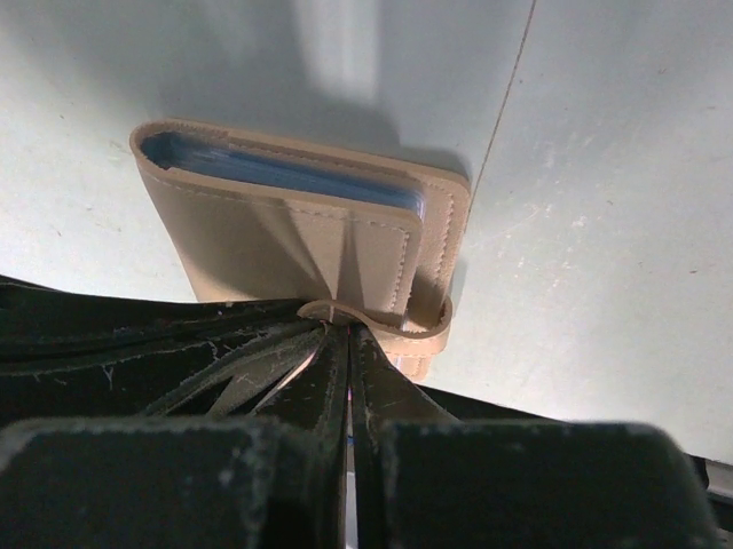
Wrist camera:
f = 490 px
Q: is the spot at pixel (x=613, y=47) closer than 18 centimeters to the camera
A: yep
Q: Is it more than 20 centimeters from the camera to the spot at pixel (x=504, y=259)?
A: nope
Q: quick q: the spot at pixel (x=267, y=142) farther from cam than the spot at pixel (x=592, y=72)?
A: yep
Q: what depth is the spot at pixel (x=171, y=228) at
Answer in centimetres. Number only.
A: 12.9
